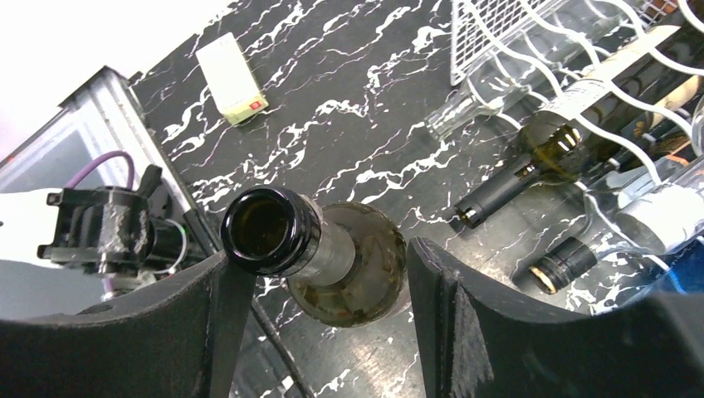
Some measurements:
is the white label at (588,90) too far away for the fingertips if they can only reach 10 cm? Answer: Yep
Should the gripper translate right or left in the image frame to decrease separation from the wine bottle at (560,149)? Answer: Right
